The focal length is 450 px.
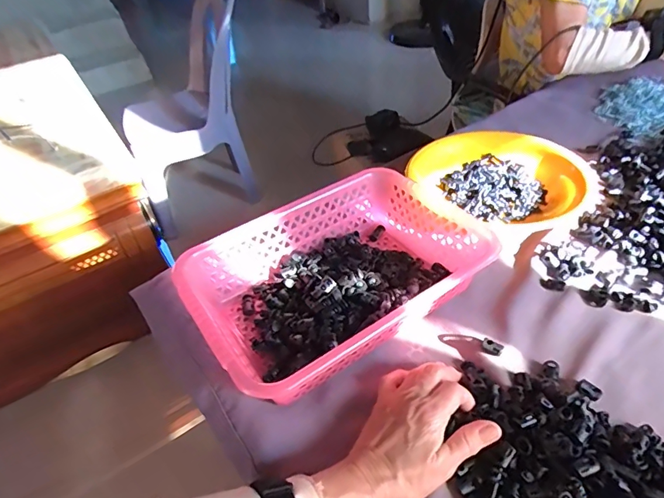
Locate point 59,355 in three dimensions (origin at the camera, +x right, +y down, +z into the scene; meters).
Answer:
(-0.612, 0.239, 1.002)

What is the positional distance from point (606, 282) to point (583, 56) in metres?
0.478

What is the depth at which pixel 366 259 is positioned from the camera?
0.534 metres

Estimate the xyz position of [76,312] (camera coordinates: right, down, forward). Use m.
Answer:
(-0.553, 0.137, 0.963)

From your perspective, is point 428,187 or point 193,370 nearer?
point 193,370

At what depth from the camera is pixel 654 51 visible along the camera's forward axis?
0.749 metres

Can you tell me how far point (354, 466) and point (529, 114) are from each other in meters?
0.716

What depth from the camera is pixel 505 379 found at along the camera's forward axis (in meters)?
0.417

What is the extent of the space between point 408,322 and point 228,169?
126.7 centimetres

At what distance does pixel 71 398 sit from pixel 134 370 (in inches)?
6.02

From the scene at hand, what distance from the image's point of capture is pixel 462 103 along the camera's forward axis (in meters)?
1.170

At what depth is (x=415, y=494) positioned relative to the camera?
0.338m

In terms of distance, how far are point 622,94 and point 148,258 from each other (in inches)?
39.94

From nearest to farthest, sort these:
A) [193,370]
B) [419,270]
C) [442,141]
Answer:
1. [193,370]
2. [419,270]
3. [442,141]

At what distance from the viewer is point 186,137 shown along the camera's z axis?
3.980 feet

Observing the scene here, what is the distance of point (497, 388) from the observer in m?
0.409

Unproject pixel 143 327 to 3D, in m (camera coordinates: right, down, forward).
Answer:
(-0.464, 0.192, 1.098)

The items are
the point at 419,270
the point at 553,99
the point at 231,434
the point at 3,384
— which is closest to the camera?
the point at 231,434

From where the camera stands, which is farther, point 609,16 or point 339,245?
point 609,16

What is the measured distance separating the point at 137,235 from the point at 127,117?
1.365 ft

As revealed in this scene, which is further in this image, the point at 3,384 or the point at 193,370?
the point at 3,384

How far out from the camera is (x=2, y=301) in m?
0.848

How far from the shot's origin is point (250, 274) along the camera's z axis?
536 mm
